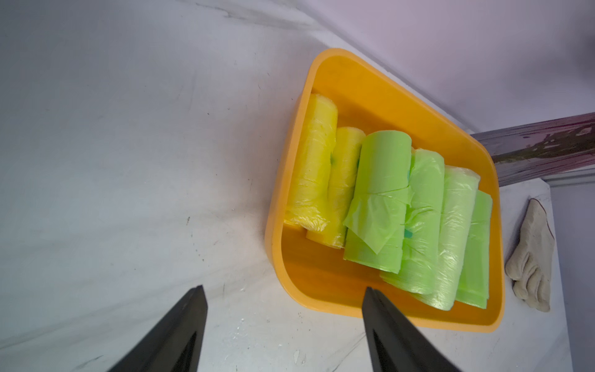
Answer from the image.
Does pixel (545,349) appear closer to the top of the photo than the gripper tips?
No.
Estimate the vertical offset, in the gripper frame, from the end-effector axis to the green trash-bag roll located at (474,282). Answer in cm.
Move the gripper 11.3 cm down.
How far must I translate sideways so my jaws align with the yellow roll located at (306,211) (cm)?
Looks like 1.2 cm to the right.
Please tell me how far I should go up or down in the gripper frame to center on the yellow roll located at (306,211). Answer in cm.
You'd move 2.1 cm down.
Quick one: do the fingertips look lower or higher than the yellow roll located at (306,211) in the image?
The fingertips are lower in the image.
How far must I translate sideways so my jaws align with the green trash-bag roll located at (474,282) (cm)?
Looks like 20.6 cm to the right.
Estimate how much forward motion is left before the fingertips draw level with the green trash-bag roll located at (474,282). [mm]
Roughly 101 mm.
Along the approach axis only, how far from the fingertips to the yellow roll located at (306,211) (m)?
0.100 m more.
